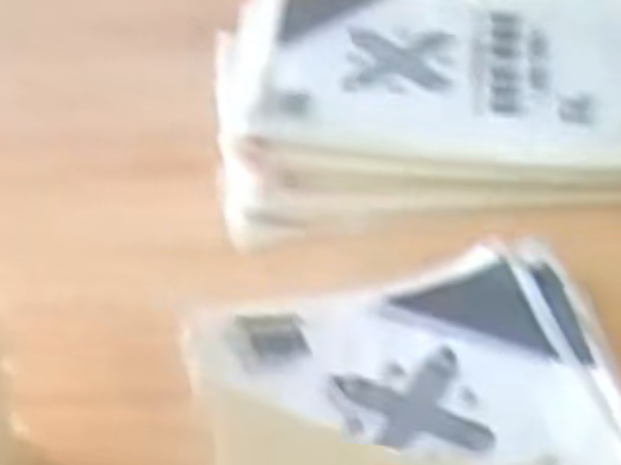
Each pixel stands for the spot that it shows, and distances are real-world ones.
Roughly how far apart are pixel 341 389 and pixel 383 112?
21.4 centimetres

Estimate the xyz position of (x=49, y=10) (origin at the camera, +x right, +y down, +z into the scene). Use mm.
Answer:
(-225, -192, 1091)

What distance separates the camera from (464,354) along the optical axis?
2.305 feet

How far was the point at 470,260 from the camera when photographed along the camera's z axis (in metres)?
0.738

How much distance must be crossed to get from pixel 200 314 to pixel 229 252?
97 mm

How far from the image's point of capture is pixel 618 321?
71.0 cm

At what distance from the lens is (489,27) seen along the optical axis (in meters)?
0.874

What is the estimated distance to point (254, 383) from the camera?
2.247 feet

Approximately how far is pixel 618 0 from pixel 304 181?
271 mm

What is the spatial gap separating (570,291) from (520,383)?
0.068 m

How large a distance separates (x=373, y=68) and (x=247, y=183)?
12.8 centimetres

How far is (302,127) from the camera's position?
0.809 metres

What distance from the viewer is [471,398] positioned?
681mm

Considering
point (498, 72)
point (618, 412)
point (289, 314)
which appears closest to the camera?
point (618, 412)

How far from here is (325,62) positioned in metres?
0.861

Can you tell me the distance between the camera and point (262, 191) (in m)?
0.799

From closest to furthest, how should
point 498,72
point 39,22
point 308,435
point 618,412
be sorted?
point 308,435 < point 618,412 < point 498,72 < point 39,22

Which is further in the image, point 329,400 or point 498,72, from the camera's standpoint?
point 498,72

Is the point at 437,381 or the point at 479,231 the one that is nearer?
the point at 437,381

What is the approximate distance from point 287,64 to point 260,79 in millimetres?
22

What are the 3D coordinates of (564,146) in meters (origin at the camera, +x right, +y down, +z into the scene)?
(0.161, -0.055, 0.779)

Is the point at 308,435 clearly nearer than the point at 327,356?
Yes

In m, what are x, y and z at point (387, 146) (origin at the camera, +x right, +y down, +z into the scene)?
(0.050, -0.055, 0.799)
